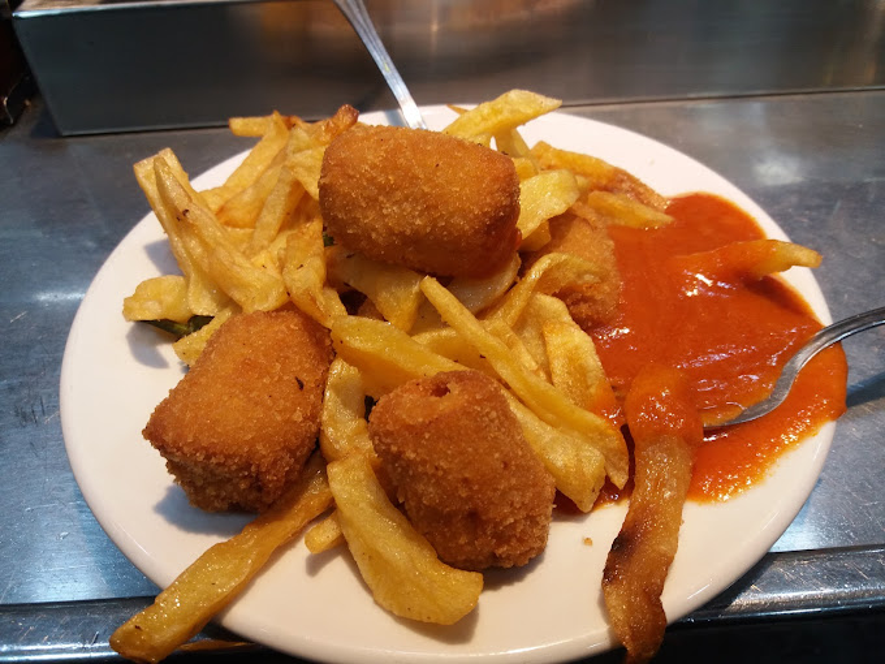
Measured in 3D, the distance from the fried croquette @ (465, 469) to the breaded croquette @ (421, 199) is 8.8 cm.
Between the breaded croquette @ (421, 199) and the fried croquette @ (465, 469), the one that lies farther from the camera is the breaded croquette.
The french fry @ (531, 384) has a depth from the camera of 27.8 cm.
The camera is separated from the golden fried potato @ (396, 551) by 25.0 cm.
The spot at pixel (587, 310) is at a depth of 32.0 cm.
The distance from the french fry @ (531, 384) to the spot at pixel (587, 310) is 5.3 cm.
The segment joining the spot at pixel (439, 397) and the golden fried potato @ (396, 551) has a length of 4.2 cm.
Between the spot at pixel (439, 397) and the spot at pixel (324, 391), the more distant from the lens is the spot at pixel (324, 391).
